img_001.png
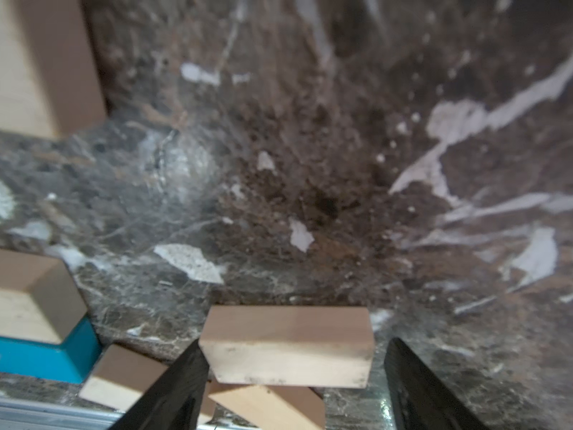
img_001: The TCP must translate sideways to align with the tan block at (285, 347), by 0.4 cm to the left.
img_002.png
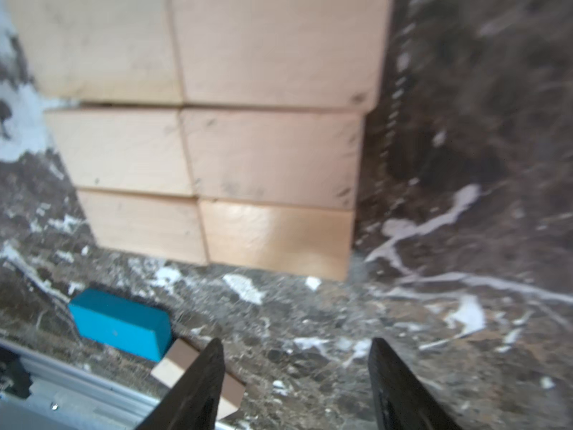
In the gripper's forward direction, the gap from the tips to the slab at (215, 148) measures 2.3 cm.
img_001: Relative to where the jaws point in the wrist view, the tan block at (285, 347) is 1.5 cm up.
